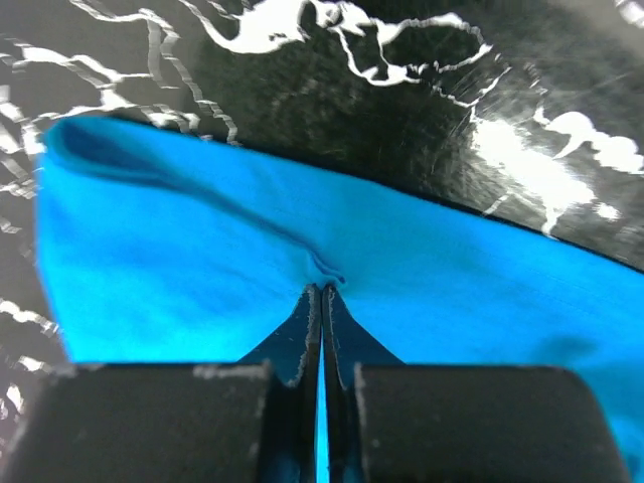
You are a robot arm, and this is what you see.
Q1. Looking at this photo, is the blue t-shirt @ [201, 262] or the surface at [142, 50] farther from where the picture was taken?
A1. The blue t-shirt @ [201, 262].

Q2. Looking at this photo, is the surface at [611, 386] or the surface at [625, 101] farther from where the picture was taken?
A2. The surface at [611, 386].

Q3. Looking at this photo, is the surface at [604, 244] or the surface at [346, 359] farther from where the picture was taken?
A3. The surface at [604, 244].

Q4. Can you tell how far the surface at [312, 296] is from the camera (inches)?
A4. About 5.2 inches.

